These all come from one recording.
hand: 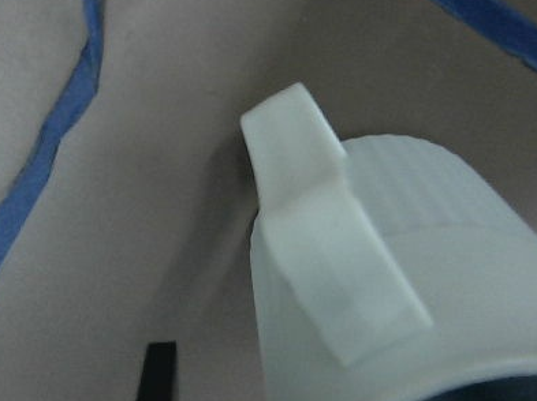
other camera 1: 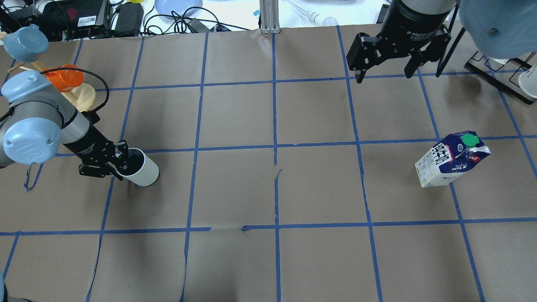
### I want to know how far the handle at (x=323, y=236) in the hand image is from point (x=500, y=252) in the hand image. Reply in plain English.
It's about 4.4 cm.

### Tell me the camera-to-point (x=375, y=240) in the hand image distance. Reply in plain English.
It's roughly 11.1 cm from the lens.

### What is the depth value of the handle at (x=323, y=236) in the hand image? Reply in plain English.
Maybe 11.2 cm.

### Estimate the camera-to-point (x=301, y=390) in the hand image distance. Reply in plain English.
Roughly 12.3 cm from the viewpoint.

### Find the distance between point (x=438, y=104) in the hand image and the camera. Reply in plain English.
Looks like 18.9 cm.

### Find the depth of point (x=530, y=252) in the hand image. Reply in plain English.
It's 14.0 cm away.

